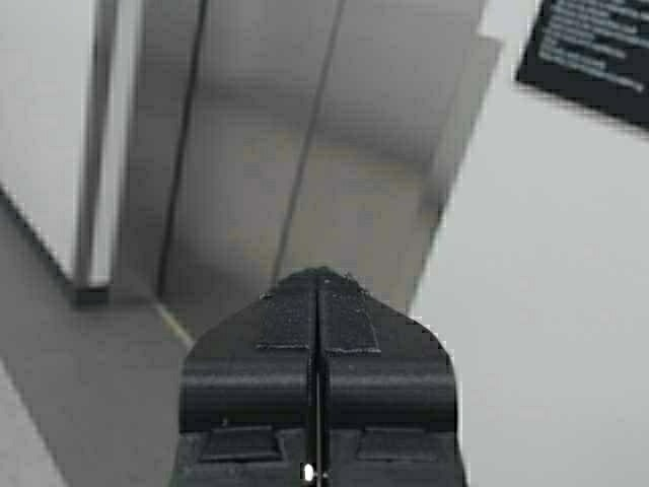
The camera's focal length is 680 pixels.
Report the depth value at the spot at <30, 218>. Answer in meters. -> It's 2.23 meters away.
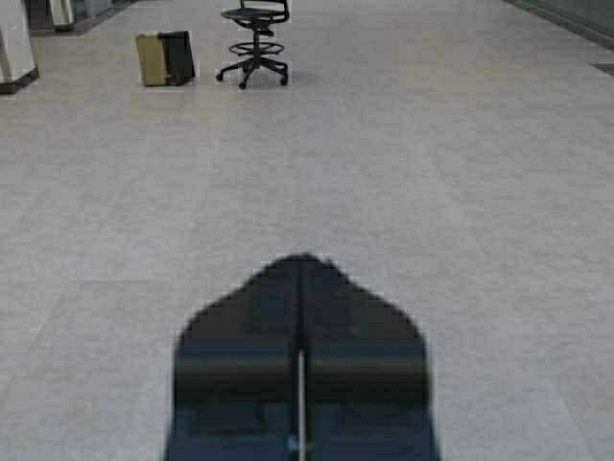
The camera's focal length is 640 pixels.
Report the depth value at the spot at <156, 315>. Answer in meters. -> It's 2.26 meters away.
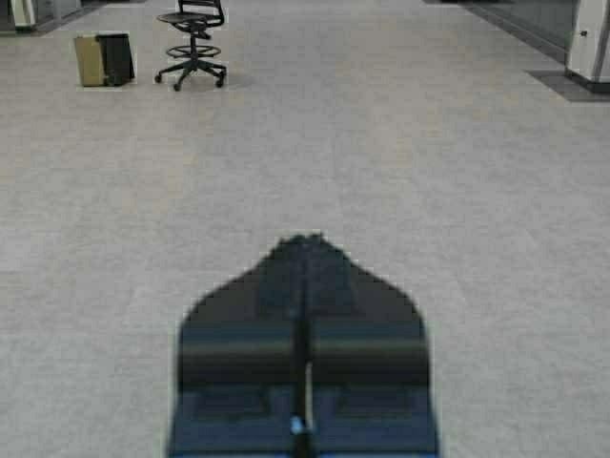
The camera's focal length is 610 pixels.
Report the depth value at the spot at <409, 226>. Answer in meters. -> It's 2.83 meters away.
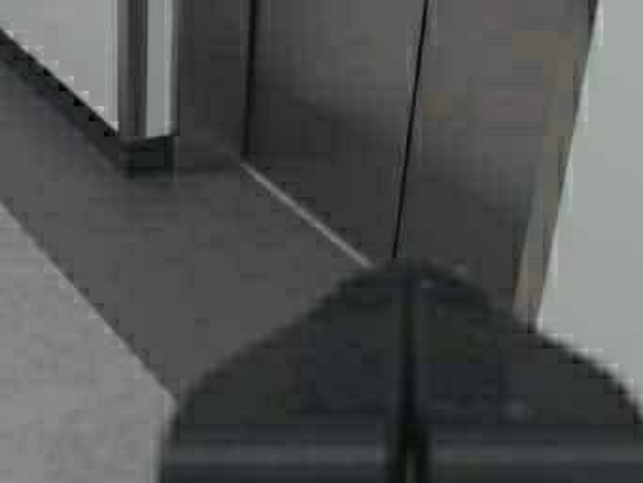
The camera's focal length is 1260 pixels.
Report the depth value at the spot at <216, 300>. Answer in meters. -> It's 2.23 meters away.
